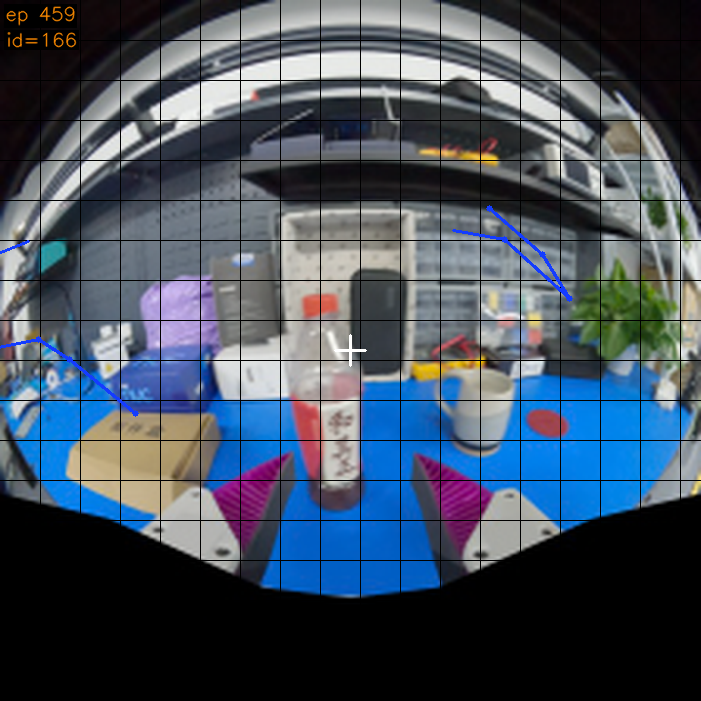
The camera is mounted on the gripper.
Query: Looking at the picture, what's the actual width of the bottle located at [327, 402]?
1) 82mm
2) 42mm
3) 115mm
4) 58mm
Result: 4
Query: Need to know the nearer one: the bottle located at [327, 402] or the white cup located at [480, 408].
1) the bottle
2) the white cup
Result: 1
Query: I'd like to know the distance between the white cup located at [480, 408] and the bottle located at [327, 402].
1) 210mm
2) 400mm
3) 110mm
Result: 1
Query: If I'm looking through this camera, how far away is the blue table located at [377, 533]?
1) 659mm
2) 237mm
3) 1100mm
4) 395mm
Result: 2
